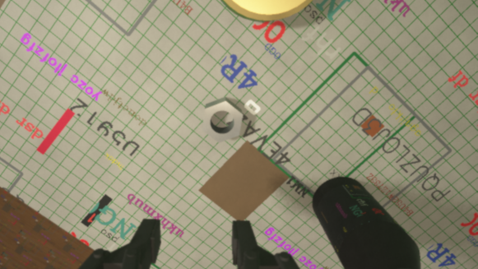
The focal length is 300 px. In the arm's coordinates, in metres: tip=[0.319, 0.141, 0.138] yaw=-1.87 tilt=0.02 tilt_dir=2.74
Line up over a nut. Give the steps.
Nut: pixel (222, 131)
Going straight down, the gripper lands at: (204, 152)
Gap right in the picture ≈ 0.016 m
Gap up in the picture ≈ 0.025 m
Picture right, in the arm's axes = (cos(yaw), sin(yaw)) = (cos(-1.87), sin(-1.87)) = (-0.295, -0.956)
Picture up, in the arm's axes = (-sin(yaw), cos(yaw)) = (0.956, -0.295)
Move = gap right × picture right + gap up × picture up = 0.016 × (-0.295, -0.956) + 0.025 × (0.956, -0.295) = (0.019, -0.023) m
Target = tip + move = (0.319, 0.141) + (0.019, -0.023) = (0.338, 0.118) m
Length of the move = √(0.019² + (-0.023)²) = 0.030 m
Lined up to begin with (within 0.02 m)? 0.030 ≥ 0.02, so no
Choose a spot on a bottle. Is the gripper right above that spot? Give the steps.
Bottle: pixel (373, 248)
Going straight down, the gripper lands at: (204, 152)
Gap right in the picture ≈ 0.118 m
Gap up in the picture ≈ -0.031 m
Picture right, in the arm's axes = (cos(yaw), sin(yaw)) = (cos(-1.87), sin(-1.87)) = (-0.295, -0.956)
Picture up, in the arm's axes = (-sin(yaw), cos(yaw)) = (0.956, -0.295)
Move = gap right × picture right + gap up × picture up = 0.118 × (-0.295, -0.956) + (-0.031) × (0.956, -0.295) = (-0.064, -0.104) m
Target = tip + move = (0.319, 0.141) + (-0.064, -0.104) = (0.255, 0.037) m
Length of the move = √((-0.064)² + (-0.104)²) = 0.122 m
Lined up (within 0.02 m)? 0.122 ≥ 0.02, so no
